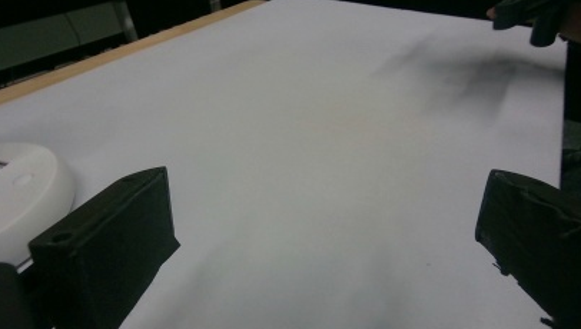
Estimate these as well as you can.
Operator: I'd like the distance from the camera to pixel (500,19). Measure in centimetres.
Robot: Approximately 26.1 centimetres.
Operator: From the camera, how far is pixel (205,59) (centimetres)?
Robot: Approximately 41.5 centimetres.
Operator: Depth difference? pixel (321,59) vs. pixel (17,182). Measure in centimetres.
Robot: Approximately 20.4 centimetres.
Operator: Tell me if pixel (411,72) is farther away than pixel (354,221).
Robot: Yes.
